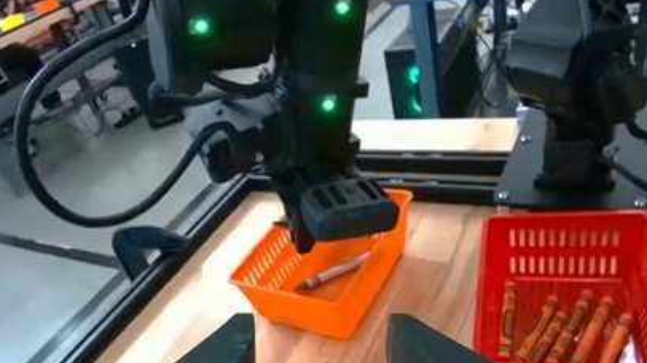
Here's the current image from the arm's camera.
Right now, the orange-red crayon near (598, 323) is 33.1 centimeters from the gripper tips.
The off-center distance of the red basket near (566, 253) from the gripper centerline is 21.1 centimeters right.
In the pointing direction, the distance still to close between the jaws and the red basket near (566, 253) is 27.9 centimeters.
The orange basket near (325, 311) is located 28.7 centimeters from the end effector's fingertips.
